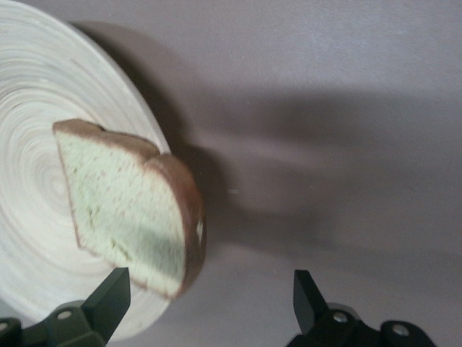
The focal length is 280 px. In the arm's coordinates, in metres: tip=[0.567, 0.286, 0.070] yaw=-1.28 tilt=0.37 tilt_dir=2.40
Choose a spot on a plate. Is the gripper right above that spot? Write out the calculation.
Plate: at (36, 130)
Going straight down, the gripper lands at: (246, 223)
Error right in the image: about -0.196 m
Error up in the image: about 0.071 m
Image right, in the arm's axes = (cos(yaw), sin(yaw)) = (cos(-1.28), sin(-1.28)) = (0.287, -0.958)
Image up, in the arm's axes = (-sin(yaw), cos(yaw)) = (0.958, 0.287)
Move = error right * image right + error up * image up = -0.196 * (0.287, -0.958) + 0.071 * (0.958, 0.287) = (0.012, 0.208) m
Goal = tip + move = (0.567, 0.286) + (0.012, 0.208) = (0.579, 0.494) m
Distance to move = sqrt(0.012^2 + 0.208^2) = 0.208 m
Lined up (within 0.02 m)? 0.208 >= 0.02, so no
